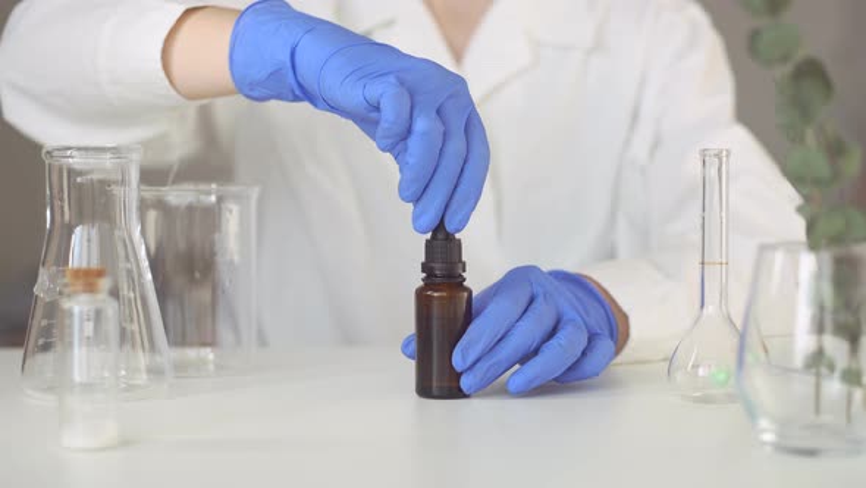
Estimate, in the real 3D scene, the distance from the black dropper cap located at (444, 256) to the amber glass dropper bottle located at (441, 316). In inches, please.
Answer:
1.4
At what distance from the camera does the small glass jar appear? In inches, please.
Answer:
30.8
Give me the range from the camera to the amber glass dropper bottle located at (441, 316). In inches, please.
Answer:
35.3
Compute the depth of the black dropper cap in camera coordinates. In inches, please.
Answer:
34.9
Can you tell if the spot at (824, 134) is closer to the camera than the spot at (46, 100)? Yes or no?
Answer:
yes
